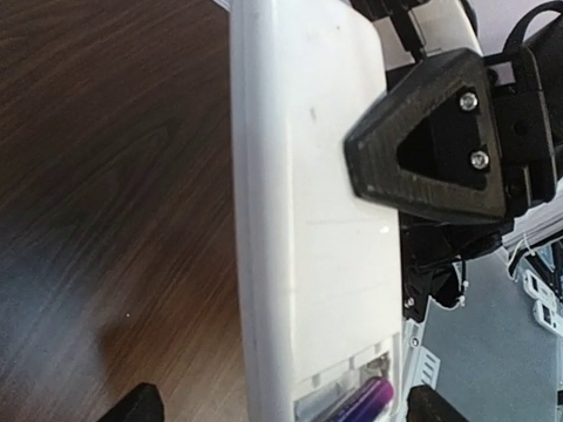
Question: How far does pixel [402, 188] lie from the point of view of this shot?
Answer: 10.0 centimetres

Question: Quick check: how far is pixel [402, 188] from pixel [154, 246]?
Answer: 25.3 centimetres

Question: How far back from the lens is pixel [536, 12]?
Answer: 19.7 centimetres

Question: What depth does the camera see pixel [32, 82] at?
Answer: 30.8 centimetres

